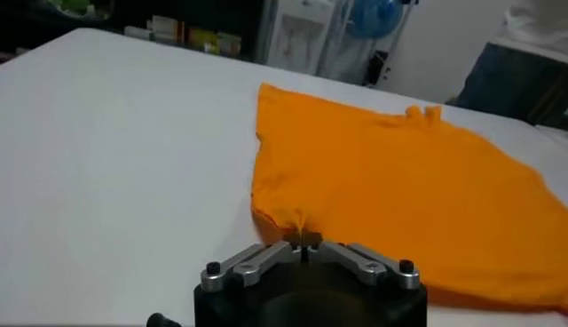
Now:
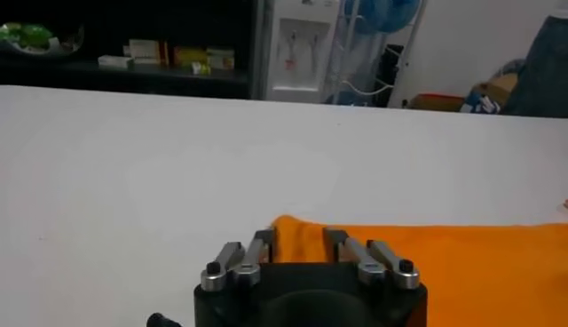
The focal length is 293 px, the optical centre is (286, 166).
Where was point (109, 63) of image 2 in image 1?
[133, 33]
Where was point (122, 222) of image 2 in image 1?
[165, 98]
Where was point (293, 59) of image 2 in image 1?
[290, 50]
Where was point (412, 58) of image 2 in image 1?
[394, 64]
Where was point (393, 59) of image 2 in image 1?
[379, 63]
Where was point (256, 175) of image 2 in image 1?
[235, 95]
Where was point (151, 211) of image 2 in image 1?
[179, 97]
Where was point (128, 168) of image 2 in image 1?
[167, 80]
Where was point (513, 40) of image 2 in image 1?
hidden
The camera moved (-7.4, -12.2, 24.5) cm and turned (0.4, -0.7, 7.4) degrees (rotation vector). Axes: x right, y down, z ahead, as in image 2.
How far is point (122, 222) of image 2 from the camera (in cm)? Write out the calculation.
Same point in image 1: (165, 98)
Lens distortion: small
Without the rotation = (165, 98) rotated by (-0.4, 0.7, -7.4) degrees = (162, 116)
Parallax in y = 116 - 222 = -106 px
Pixels from centre = 116 - 166 = -50 px
Depth = (focal length × move down - pixels from centre × move ahead) / parallax = (293 × (-12.2) - (-50) × 24.5) / (-106) = (-3574.6 - (-1225)) / (-106) = -2349.6 / (-106) = 22.2 cm
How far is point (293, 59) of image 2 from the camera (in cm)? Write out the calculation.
Same point in image 1: (290, 50)
Lens distortion: small
Without the rotation = (290, 50) rotated by (-0.4, 0.7, -7.4) degrees = (279, 53)
Parallax in x = 279 - 293 = -14 px
Pixels from centre = 279 - 286 = -7 px
Depth = (focal length × move right - pixels from centre × move ahead) / parallax = (293 × (-7.4) - (-7) × 24.5) / (-14) = (-2168.2 - (-171.5)) / (-14) = -1996.7 / (-14) = 142.6 cm
